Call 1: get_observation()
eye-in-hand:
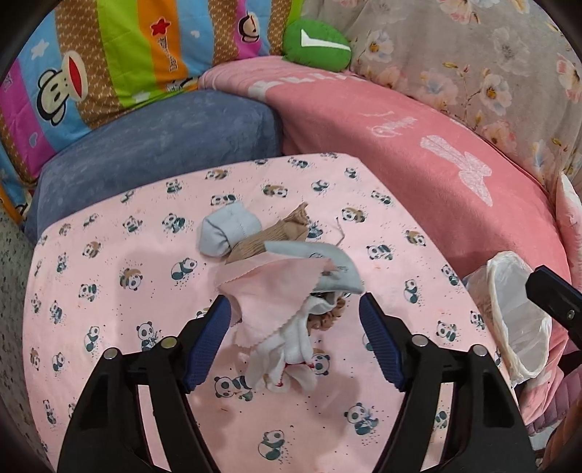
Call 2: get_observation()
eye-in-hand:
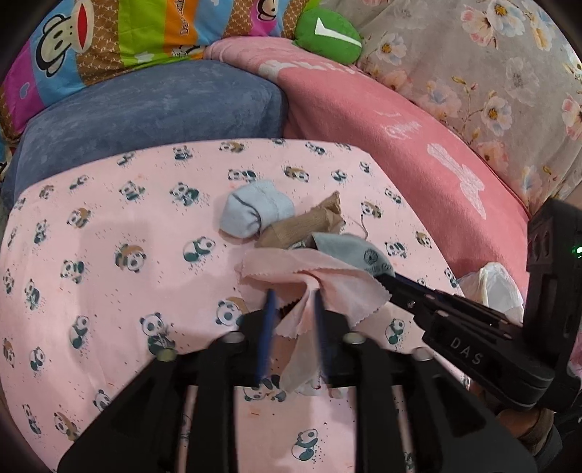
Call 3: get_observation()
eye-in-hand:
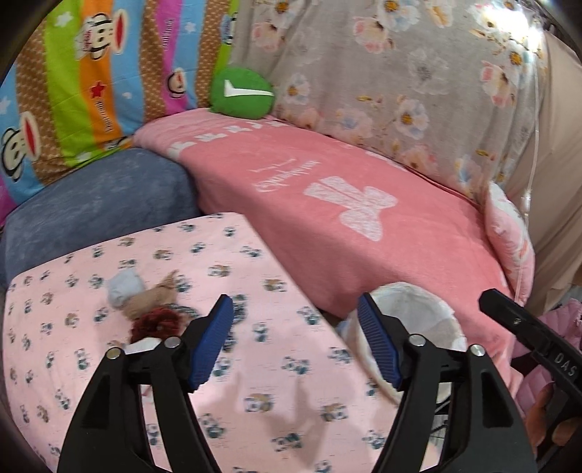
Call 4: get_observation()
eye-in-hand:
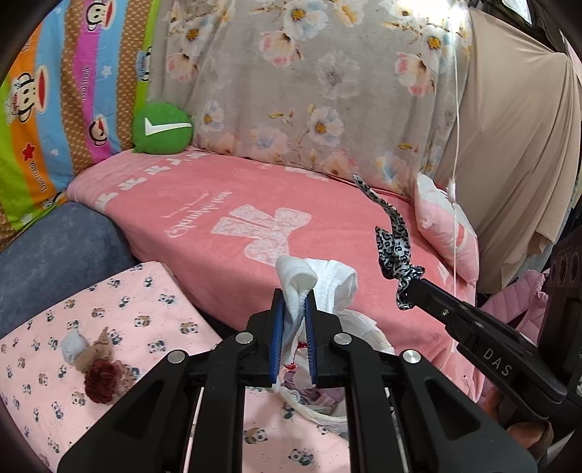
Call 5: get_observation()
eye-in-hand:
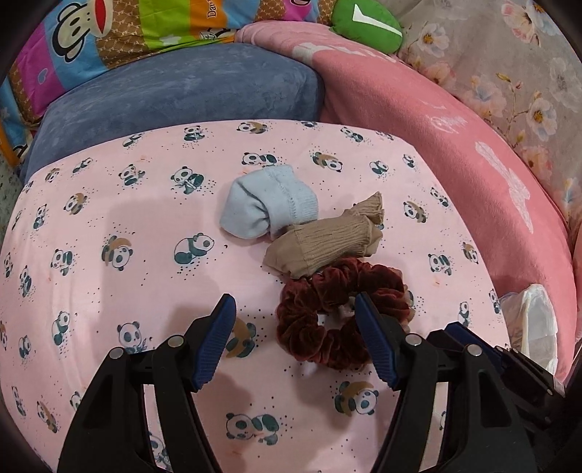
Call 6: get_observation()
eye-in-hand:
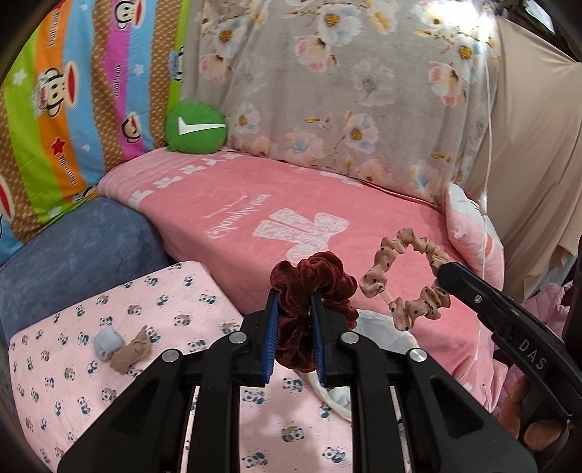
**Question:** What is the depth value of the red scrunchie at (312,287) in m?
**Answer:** 0.113

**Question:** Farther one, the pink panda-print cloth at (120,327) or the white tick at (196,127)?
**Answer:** white tick

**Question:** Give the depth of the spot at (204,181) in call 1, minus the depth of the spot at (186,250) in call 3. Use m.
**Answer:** -0.073

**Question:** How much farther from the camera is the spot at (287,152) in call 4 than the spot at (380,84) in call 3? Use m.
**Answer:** 0.247

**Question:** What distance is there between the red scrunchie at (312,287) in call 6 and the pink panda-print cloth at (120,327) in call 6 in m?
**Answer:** 0.435

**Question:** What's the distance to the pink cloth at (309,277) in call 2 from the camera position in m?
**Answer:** 0.142

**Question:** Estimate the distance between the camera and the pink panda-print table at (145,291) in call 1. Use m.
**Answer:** 0.196

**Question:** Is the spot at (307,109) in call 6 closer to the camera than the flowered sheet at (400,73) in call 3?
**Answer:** no

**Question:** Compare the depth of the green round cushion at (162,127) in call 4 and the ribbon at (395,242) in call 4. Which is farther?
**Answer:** green round cushion

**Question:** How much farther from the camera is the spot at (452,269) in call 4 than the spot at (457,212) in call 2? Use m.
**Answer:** 0.322

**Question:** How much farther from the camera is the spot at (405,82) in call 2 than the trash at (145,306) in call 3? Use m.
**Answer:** 0.529

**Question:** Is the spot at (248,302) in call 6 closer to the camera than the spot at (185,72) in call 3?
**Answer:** yes

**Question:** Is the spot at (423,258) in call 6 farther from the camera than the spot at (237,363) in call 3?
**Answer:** yes

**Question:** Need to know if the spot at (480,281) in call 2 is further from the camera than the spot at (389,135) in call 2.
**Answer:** no

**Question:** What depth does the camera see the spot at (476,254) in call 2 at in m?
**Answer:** 0.371

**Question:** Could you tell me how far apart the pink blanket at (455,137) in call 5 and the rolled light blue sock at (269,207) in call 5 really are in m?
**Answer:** 0.390

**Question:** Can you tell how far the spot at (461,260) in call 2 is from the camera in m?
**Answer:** 0.402

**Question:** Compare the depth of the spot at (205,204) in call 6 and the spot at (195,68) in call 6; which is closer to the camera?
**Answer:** spot at (205,204) in call 6

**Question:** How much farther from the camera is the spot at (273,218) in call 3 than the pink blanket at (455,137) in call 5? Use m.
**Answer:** 0.203

